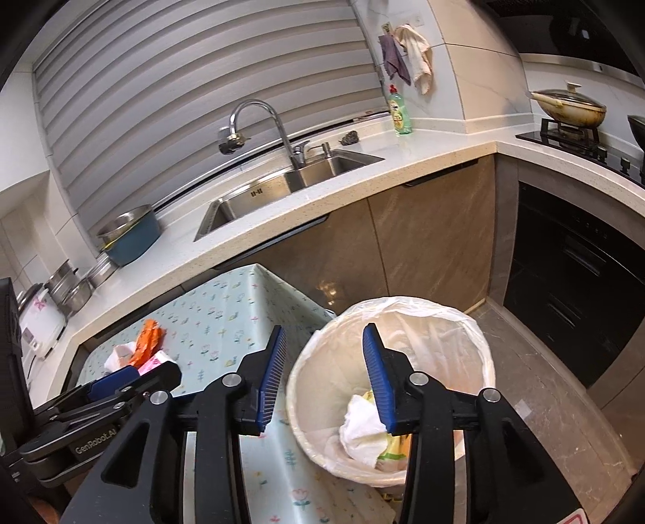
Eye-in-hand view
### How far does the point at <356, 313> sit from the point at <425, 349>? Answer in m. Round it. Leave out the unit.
0.13

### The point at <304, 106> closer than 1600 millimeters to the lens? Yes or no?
yes

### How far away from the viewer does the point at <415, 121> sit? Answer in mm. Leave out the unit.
895

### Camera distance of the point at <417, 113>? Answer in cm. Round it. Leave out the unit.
87

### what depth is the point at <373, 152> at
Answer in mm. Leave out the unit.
749

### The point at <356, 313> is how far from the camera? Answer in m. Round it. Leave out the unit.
0.35

